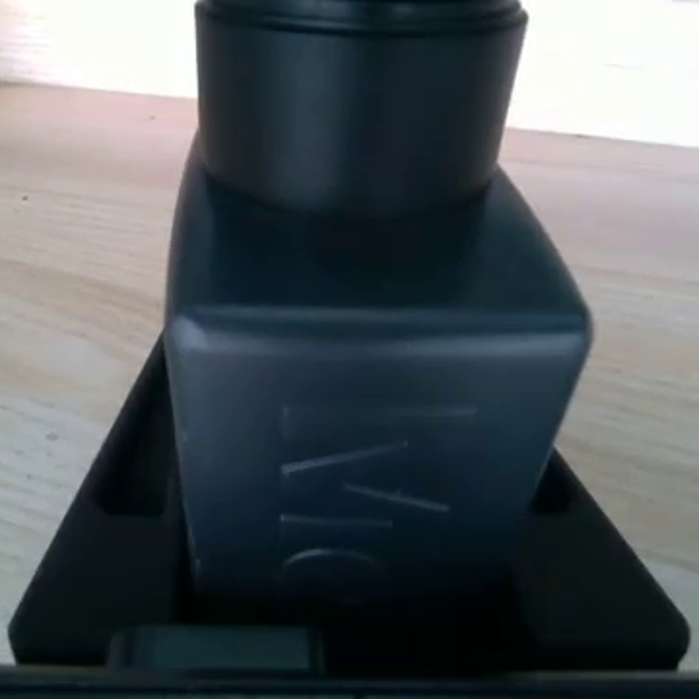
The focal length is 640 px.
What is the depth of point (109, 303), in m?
0.223
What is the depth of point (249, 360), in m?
0.055
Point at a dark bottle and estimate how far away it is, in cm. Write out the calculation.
Position in the image: (377, 323)
Edge pixels: (167, 305), (583, 305)
Size in pixels = 583 - 167 = 416 px
Real size ≈ 3.7 cm
Depth = focal length × real size / size in pixels = 640 × 3.7 / 416 = 5.7 cm
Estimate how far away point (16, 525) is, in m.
0.150
